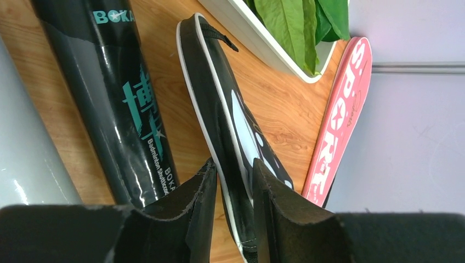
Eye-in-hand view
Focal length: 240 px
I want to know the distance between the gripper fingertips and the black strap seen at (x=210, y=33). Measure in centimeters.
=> approx. 8.8 cm
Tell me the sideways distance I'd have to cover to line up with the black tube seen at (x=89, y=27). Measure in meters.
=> left: 0.099 m
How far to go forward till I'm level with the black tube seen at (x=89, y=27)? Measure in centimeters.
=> approx. 7.6 cm
